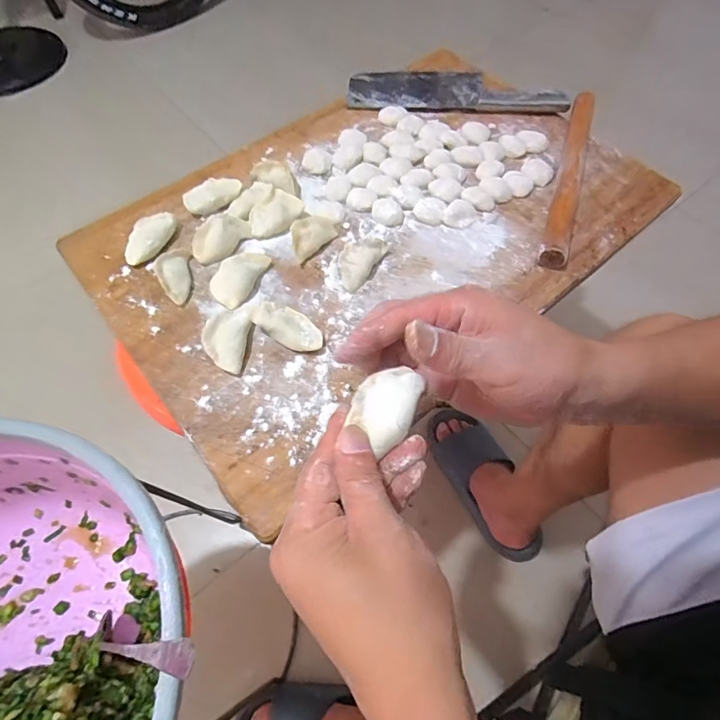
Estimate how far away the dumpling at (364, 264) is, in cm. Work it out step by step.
Edge pixels: (380, 239), (344, 289)
Actual size parallel to the image plane ≈ 6.1 cm
Size in the image = √((380 − 344)² + (289 − 239)²) = 62 px
Focal length ≈ 440 px
Distance = focal length × actual size / size in the image = 440 × 6.1 / 62 = 43.3 cm
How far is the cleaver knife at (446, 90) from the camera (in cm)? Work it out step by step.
Edge pixels: (347, 92), (567, 94)
Actual size parallel to the image plane ≈ 29.2 cm
Size in the image = √((567 − 347)² + (94 − 92)²) = 220 px
Distance = focal length × actual size / size in the image = 440 × 29.2 / 220 = 58.4 cm
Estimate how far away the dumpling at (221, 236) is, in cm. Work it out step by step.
Edge pixels: (197, 261), (242, 219)
Actual size parallel to the image plane ≈ 6.2 cm
Size in the image = √((242 − 197)² + (261 − 219)²) = 62 px
Distance = focal length × actual size / size in the image = 440 × 6.2 / 62 = 44.0 cm
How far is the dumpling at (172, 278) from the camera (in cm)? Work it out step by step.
Edge pixels: (178, 250), (178, 305)
Actual size parallel to the image plane ≈ 5.4 cm
Size in the image = 305 − 250 = 55 px
Distance = focal length × actual size / size in the image = 440 × 5.4 / 55 = 43.2 cm
